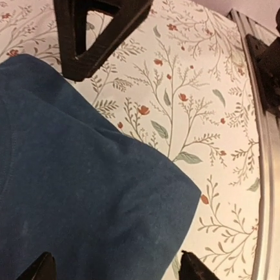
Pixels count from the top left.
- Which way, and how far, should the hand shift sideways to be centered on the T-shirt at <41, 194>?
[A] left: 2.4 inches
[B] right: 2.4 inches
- A
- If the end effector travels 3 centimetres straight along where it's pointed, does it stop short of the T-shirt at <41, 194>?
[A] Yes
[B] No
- A
